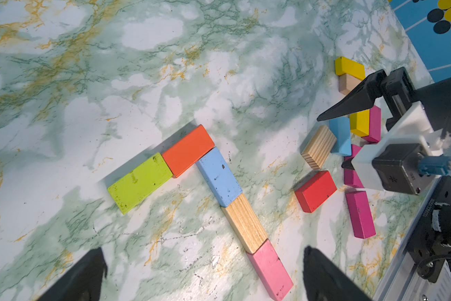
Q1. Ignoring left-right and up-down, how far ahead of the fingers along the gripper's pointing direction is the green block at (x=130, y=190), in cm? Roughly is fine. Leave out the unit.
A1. 12

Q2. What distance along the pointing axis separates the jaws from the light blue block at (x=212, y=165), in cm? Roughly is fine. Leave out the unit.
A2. 16

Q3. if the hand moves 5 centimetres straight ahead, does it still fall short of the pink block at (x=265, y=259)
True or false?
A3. true

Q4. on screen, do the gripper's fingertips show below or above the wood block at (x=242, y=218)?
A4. below

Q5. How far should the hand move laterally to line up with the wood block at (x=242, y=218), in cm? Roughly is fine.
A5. right 5

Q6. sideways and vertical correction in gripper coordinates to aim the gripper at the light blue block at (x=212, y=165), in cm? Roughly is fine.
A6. right 2 / down 7

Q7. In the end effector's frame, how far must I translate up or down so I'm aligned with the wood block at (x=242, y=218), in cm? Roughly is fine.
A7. down 12

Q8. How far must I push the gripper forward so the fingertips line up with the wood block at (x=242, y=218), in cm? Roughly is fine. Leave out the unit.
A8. 14

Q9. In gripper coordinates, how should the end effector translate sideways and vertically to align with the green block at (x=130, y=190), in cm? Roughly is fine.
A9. left 7 / down 7

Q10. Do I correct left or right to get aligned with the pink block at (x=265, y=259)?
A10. right

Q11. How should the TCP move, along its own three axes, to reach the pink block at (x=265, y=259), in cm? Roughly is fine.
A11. right 8 / down 16 / forward 11

